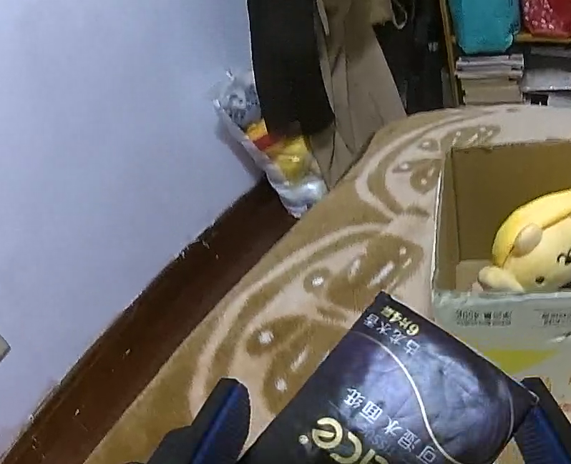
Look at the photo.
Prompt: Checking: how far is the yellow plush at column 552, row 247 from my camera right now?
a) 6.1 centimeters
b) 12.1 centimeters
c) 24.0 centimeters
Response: c

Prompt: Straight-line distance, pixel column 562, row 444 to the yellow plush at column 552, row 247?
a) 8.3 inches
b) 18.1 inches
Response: a

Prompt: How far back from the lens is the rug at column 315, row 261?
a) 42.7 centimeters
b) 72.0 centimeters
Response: a

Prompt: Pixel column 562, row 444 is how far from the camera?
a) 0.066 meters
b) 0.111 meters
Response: a

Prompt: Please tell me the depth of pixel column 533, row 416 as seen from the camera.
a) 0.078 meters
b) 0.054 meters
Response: a

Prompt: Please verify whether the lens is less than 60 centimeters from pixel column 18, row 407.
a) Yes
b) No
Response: b

